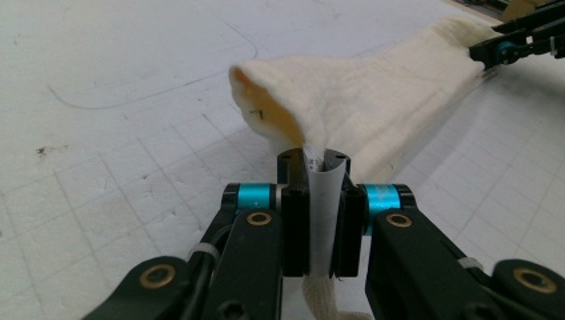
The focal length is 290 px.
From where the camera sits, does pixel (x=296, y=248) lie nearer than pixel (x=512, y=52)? Yep
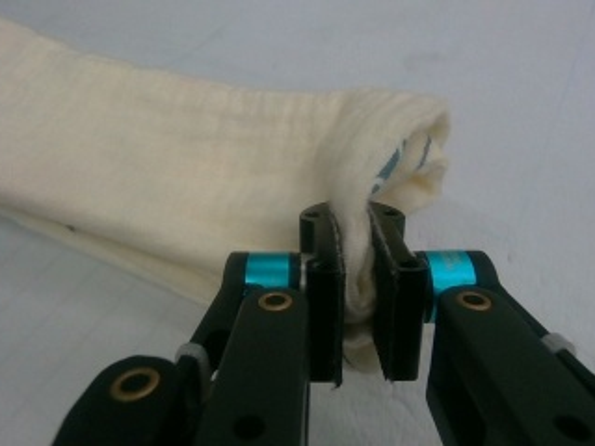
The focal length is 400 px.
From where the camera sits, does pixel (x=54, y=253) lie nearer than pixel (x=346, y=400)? Nope
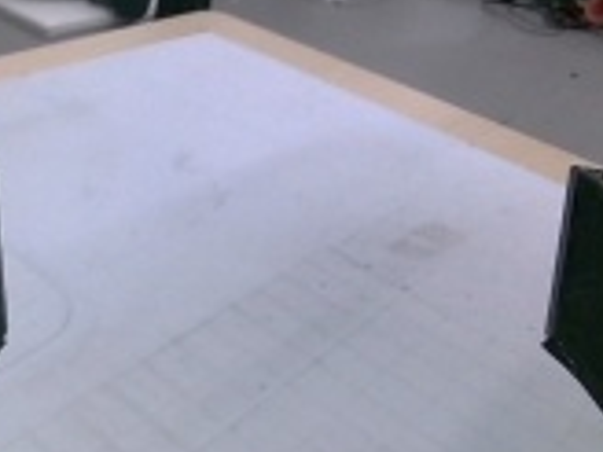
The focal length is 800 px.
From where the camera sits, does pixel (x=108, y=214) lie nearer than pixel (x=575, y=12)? Yep
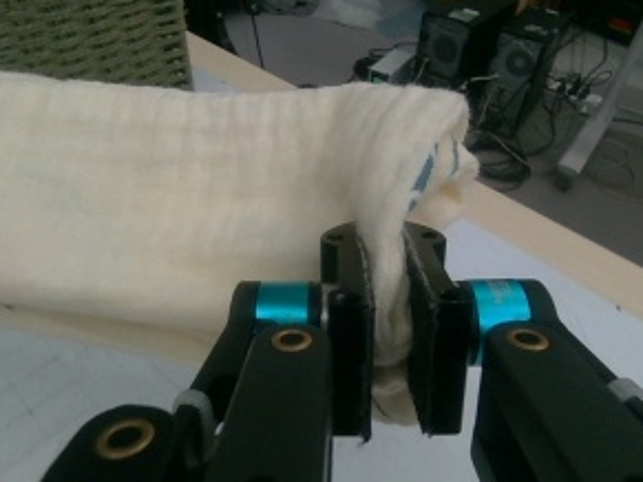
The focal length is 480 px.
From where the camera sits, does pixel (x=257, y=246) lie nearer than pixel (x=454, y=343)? Nope
